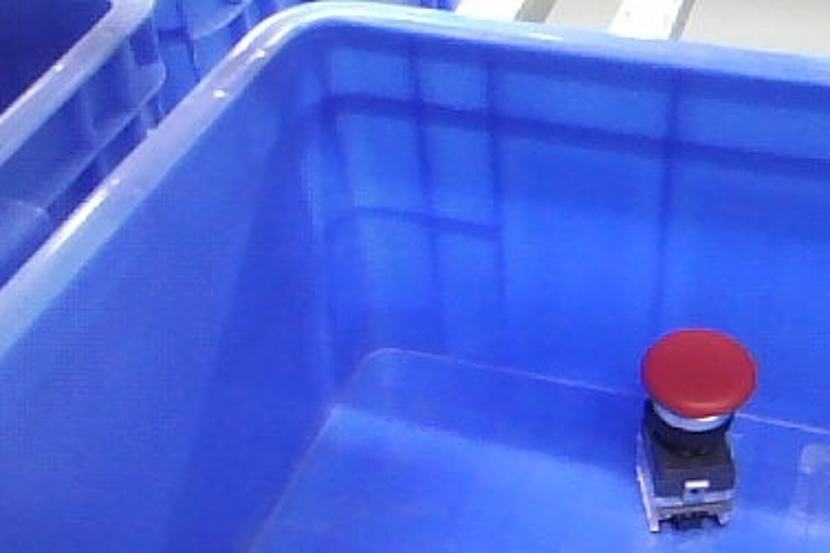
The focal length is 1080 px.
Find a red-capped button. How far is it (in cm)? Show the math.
Location: (696, 373)
Edge pixels: (641, 373), (756, 373)
Size in pixels = 756 − 641 = 115 px
Actual size ≈ 3.7 cm
Depth = focal length × actual size ÷ size in pixels = 1080 × 3.7 ÷ 115 = 34.7 cm
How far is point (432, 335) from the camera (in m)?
0.451
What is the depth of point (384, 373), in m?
0.452
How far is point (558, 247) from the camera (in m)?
0.397
